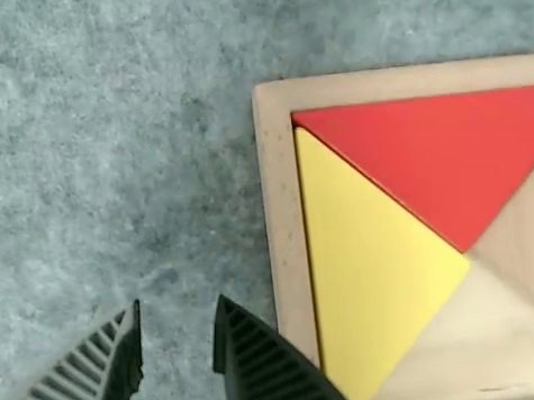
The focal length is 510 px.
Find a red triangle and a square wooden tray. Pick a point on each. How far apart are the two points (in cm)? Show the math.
Red triangle: at (451, 156), depth ≈ 15.7 cm
Square wooden tray: at (473, 390), depth ≈ 16.4 cm
Offset in the image plane ≈ 7.5 cm
Depth offset = 16.4 - 15.7 = 0.7 cm
Straight-line distance = sqrt(offset in the image plane^2 + depth offset^2) = sqrt(7.5^2 + 0.7^2) = 7.5 cm
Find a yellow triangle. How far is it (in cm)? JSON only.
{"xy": [383, 271], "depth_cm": 15.6}
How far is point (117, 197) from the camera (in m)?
0.162
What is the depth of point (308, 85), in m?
0.157
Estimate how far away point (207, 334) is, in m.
0.163
